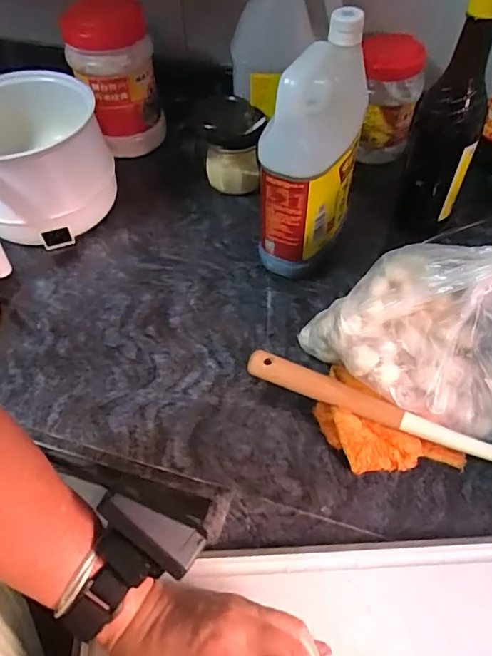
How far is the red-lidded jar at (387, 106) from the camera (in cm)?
62.2
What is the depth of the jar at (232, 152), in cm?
63.3
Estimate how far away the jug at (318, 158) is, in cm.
50.0
